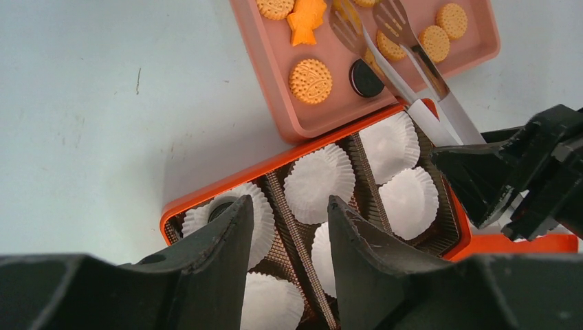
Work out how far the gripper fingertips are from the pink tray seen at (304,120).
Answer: About 19.0 centimeters.
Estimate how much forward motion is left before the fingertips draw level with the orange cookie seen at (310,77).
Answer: About 19.2 centimeters.
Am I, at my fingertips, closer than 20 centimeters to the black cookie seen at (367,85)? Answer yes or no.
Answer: No.
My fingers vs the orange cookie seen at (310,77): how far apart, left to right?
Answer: 2.1 centimeters right.
